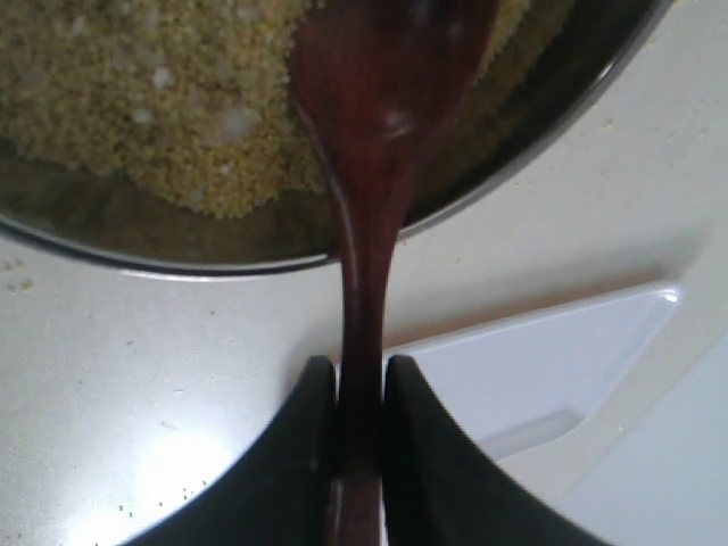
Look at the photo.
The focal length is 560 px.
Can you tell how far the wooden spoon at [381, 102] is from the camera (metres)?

About 0.103 metres

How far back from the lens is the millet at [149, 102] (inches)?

About 4.1 inches

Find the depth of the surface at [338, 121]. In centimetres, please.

About 10.3 centimetres

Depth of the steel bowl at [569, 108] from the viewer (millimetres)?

About 117 millimetres

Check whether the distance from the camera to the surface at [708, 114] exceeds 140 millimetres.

Yes

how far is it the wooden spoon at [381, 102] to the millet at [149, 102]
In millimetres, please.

About 42 millimetres

